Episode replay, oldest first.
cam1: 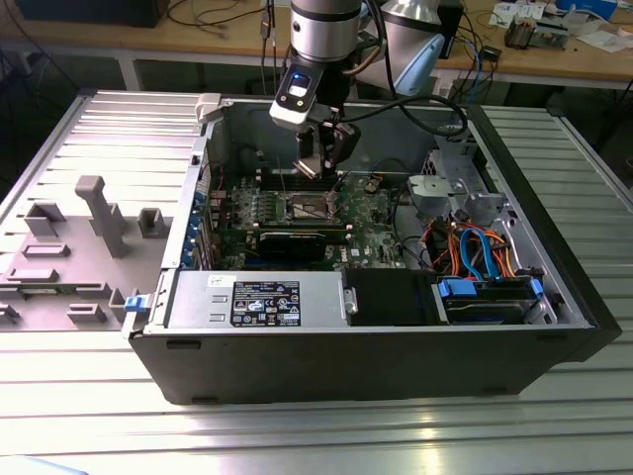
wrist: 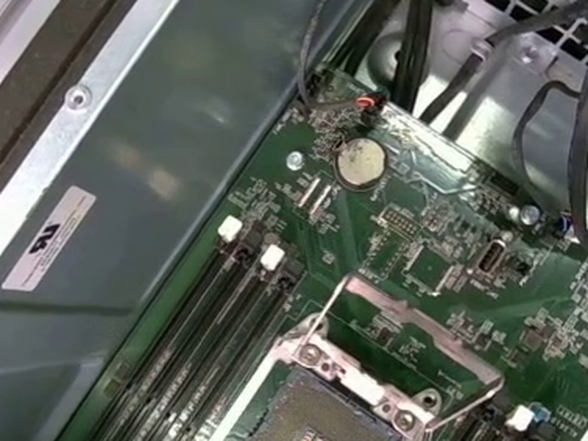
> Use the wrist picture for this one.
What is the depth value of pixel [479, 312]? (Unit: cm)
~25.2 cm
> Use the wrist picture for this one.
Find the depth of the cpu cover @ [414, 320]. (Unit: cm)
~25.3 cm
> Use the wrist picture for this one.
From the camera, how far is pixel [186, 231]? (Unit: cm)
~25.7 cm
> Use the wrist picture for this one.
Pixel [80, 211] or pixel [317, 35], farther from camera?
pixel [317, 35]
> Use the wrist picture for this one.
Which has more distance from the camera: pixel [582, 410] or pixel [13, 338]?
pixel [582, 410]
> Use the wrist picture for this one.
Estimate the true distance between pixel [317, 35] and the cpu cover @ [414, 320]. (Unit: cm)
~12.3 cm
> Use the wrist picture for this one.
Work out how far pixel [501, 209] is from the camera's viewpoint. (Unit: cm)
~25.9 cm
